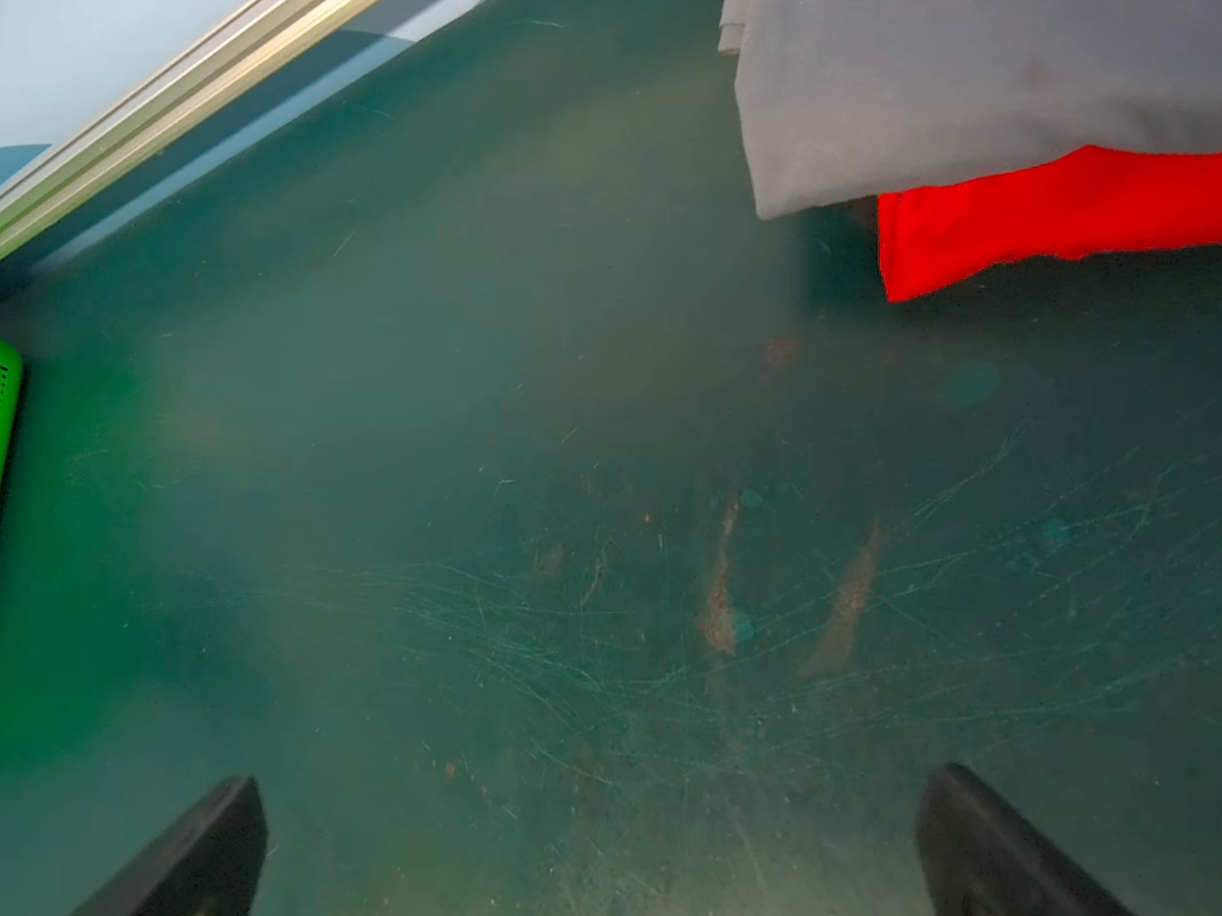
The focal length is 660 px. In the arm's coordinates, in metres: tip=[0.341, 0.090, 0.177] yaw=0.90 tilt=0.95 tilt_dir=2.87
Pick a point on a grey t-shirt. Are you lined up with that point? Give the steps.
Grey t-shirt: at (1095, 27)
Going straight down, the gripper lands at: (782, 759)
Gap right in the image ≈ 0.118 m
Gap up in the image ≈ 0.173 m
Image right, in the arm's axes = (cos(yaw), sin(yaw)) = (cos(0.90), sin(0.90)) = (0.622, 0.783)
Image up, in the arm's axes = (-sin(yaw), cos(yaw)) = (-0.783, 0.622)
Move = gap right × image right + gap up × image up = 0.118 × (0.622, 0.783) + 0.173 × (-0.783, 0.622) = (-0.062, 0.200) m
Goal = tip + move = (0.341, 0.090) + (-0.062, 0.200) = (0.279, 0.290) m
Length of the move = √((-0.062)² + 0.200²) = 0.209 m
Lined up (within 0.02 m)? 0.209 ≥ 0.02, so no
